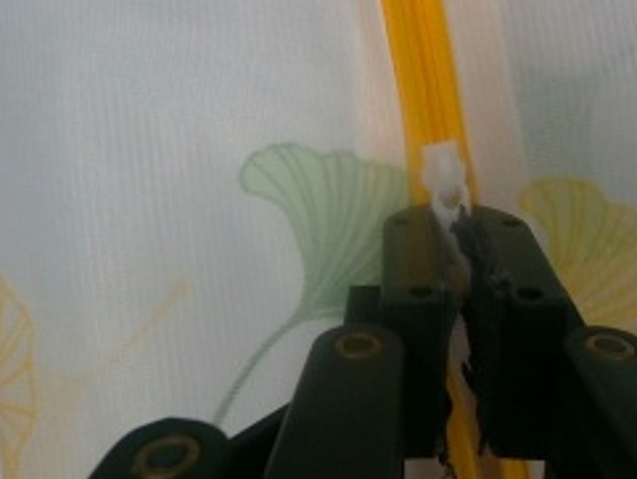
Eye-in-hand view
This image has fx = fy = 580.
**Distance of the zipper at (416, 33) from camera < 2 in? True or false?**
False

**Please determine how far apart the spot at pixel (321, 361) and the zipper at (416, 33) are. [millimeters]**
60 mm

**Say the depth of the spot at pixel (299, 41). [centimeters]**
10.0 cm

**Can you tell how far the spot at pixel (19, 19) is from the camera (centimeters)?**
12.7 cm

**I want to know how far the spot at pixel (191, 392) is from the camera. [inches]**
3.9 in

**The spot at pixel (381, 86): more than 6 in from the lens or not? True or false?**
False

